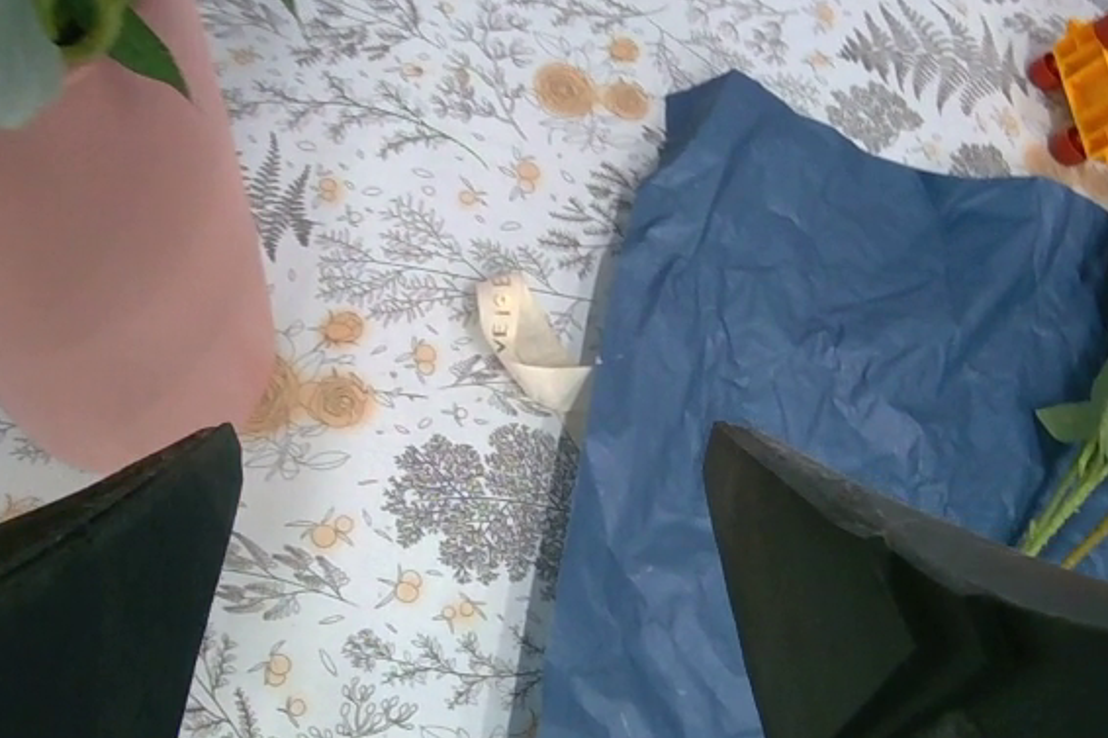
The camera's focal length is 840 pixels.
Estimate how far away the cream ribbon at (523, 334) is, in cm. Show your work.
Actual size ≈ 8.0 cm
Edges: (485, 281), (573, 406)
Size in the image = √((573 - 485)² + (406 - 281)²) = 153 px
Distance = focal length × actual size / size in the image = 840 × 8.0 / 153 = 43.9 cm
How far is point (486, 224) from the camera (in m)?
0.475
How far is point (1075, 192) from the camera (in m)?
0.547
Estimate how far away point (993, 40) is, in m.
0.621
